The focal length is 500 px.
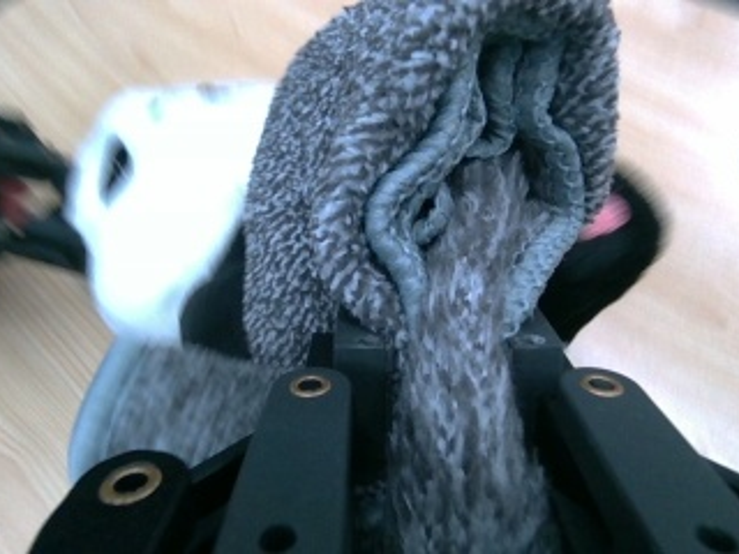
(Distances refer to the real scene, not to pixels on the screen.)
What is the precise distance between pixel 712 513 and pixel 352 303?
0.053 meters

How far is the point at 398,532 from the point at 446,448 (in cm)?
1.5

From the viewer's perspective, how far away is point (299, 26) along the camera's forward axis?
35.8cm

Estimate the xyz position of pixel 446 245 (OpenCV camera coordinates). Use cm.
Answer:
(1.3, -0.5, 8.4)

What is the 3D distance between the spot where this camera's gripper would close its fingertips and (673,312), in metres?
0.179

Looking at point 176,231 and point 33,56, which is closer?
point 176,231

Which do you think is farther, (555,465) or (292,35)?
(292,35)

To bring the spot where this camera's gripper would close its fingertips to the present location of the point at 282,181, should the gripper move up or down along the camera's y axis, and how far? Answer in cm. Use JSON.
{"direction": "up", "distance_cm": 2.5}

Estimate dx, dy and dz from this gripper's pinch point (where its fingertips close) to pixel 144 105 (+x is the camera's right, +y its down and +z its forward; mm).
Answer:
(-105, -77, 96)

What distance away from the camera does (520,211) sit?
89mm

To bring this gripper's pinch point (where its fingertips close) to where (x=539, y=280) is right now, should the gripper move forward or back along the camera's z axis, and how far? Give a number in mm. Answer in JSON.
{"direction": "back", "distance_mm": 26}

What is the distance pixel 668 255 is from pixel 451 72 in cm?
21.9

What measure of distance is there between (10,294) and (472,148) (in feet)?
1.034

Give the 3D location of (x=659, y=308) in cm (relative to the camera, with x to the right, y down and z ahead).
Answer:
(13.9, 1.5, 23.5)

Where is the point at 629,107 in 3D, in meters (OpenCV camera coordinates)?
(0.150, -0.098, 0.284)

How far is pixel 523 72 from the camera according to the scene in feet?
0.276

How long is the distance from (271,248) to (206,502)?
4.8 centimetres

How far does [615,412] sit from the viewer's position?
2.58 inches

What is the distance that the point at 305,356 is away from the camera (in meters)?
0.097

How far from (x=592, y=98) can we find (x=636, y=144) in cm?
22.7

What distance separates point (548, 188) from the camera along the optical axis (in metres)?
0.091

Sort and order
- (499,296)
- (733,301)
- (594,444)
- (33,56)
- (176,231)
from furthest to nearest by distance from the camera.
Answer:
(33,56) → (733,301) → (176,231) → (499,296) → (594,444)

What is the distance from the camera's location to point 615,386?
0.072 metres

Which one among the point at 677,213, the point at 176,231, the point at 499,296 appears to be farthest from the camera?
the point at 677,213

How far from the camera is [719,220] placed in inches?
9.76

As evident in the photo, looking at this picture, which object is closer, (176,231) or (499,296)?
(499,296)

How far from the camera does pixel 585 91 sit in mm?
81
